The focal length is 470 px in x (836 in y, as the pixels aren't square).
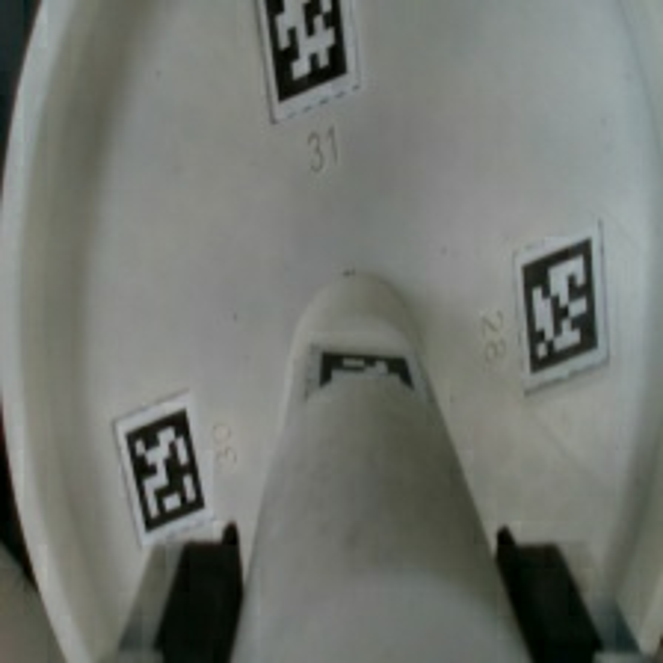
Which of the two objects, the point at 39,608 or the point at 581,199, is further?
the point at 39,608

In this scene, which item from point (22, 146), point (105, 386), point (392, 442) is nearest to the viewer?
point (392, 442)

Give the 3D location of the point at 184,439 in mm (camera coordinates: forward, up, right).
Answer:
(149, -20, -48)

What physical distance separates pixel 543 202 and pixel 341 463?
92mm

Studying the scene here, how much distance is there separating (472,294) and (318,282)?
4.7 cm

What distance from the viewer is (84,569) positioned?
0.148 metres

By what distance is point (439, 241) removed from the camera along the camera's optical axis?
0.455 ft

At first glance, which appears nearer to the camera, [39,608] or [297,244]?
[297,244]

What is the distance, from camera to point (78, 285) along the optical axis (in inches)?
5.48

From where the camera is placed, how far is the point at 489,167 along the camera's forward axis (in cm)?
13.5

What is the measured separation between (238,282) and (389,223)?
0.152ft

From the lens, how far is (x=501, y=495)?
151 mm

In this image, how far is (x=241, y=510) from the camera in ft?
0.500

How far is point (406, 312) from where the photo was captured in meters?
0.141

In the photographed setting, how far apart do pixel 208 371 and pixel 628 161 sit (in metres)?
0.129

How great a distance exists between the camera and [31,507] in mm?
138

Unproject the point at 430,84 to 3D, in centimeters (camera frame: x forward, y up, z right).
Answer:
(13.2, 3.8, 2.7)

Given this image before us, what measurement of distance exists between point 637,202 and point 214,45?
12.4cm

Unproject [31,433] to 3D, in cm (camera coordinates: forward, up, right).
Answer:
(13.7, -1.8, -8.9)

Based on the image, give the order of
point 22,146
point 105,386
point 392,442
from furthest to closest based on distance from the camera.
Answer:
point 105,386
point 22,146
point 392,442

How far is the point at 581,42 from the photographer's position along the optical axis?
130 mm

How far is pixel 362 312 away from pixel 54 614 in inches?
4.20
